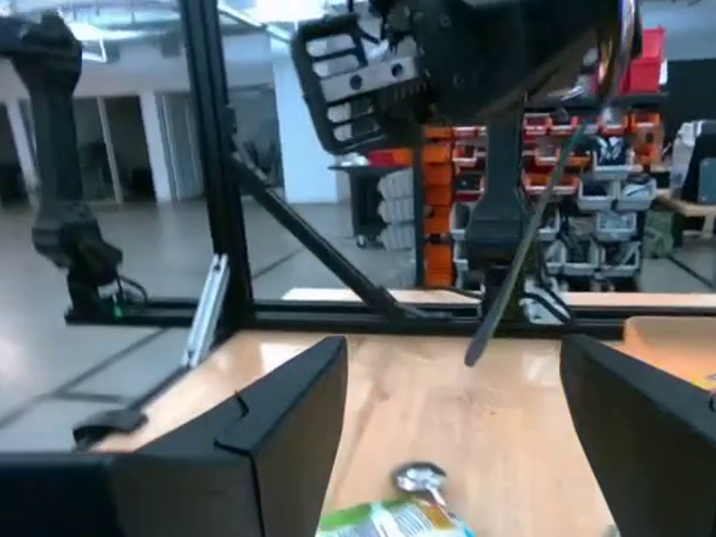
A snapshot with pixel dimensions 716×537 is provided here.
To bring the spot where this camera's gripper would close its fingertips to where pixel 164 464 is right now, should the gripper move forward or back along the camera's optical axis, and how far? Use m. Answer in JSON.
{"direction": "back", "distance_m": 0.064}

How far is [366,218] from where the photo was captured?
364.8cm

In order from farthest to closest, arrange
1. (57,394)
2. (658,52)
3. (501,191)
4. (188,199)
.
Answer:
(188,199)
(57,394)
(658,52)
(501,191)

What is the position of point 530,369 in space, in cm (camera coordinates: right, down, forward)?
(18.8, 11.0, 50.8)

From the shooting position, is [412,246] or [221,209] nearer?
[221,209]

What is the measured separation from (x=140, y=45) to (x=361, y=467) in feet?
17.786

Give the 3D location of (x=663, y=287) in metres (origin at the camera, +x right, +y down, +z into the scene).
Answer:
(1.970, 0.120, 2.916)

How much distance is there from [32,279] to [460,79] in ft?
16.348

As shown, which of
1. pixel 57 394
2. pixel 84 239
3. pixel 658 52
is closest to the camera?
pixel 84 239

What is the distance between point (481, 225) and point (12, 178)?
205.79 inches

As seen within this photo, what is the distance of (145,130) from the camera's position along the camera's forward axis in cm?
487.6

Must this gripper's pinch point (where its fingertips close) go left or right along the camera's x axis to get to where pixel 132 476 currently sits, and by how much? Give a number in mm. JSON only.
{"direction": "left", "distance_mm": 39}

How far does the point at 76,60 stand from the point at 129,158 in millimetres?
4678

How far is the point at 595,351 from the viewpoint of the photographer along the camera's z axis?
8.9cm

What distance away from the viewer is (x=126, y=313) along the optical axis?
749 mm

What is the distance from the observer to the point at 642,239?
6.468 feet

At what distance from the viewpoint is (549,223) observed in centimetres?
210.5

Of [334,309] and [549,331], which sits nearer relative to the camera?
[549,331]

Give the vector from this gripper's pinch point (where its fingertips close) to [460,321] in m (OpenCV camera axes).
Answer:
(0.109, 0.048, 0.497)

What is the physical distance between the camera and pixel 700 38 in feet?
12.788

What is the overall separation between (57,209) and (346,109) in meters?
0.619

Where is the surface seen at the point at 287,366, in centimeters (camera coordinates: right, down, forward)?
(-1.3, 1.8, 8.9)

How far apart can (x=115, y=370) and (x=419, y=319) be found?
2391 mm

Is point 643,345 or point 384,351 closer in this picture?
point 643,345

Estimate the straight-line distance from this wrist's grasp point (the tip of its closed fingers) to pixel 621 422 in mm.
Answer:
39

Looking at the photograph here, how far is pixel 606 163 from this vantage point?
6.292 feet

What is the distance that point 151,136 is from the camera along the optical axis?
4884 mm
